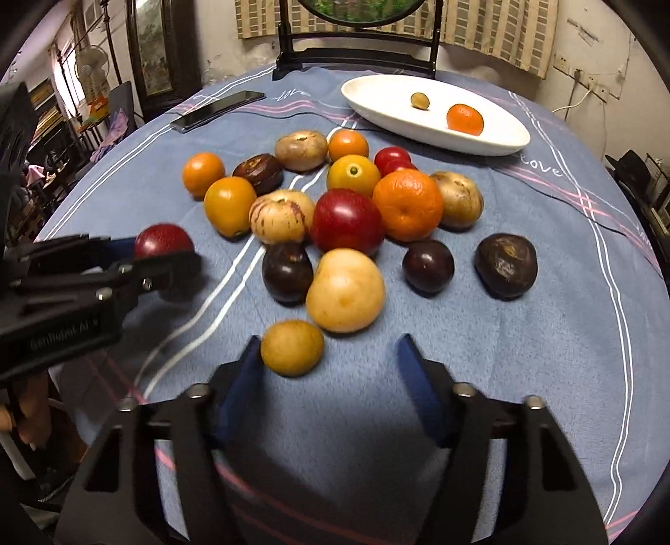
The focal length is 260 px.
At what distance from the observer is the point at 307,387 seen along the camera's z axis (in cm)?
10.9

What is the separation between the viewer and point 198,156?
178 mm

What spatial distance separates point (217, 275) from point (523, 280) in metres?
0.186

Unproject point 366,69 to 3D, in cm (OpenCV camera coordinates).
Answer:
(8.2, -47.8, 46.1)

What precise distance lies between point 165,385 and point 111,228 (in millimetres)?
188

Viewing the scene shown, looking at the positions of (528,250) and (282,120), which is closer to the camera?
(528,250)

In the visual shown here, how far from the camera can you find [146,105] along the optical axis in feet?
3.852

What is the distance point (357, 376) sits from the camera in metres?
0.112

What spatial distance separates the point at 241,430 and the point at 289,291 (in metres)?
0.072

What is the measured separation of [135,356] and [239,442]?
0.078m

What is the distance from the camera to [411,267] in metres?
0.129

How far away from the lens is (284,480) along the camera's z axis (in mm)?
82

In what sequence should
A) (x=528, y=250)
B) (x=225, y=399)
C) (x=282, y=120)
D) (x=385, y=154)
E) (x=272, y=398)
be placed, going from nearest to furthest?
(x=225, y=399), (x=272, y=398), (x=528, y=250), (x=385, y=154), (x=282, y=120)

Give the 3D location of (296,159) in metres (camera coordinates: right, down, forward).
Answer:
(-0.028, -0.093, 0.194)

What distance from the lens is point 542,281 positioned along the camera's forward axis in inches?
5.41

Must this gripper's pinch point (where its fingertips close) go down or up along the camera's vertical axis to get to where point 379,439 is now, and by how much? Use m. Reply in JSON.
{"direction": "down", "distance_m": 0.035}

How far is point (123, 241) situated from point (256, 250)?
9.1 cm

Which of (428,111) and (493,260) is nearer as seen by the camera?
(493,260)

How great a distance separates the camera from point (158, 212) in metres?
0.190

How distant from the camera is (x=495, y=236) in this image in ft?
0.463

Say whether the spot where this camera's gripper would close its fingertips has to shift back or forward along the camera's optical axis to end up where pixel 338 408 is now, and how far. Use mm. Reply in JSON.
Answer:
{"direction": "back", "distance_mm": 26}

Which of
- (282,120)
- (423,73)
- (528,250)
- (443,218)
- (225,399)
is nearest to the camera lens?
(225,399)

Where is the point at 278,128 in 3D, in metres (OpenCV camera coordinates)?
(-0.062, -0.170, 0.264)

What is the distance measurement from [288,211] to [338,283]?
0.057m

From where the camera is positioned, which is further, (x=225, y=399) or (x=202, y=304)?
(x=202, y=304)

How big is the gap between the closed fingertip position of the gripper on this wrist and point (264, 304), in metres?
0.043

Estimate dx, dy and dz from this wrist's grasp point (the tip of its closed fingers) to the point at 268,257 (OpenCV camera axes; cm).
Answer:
(-3.4, -4.5, 0.2)
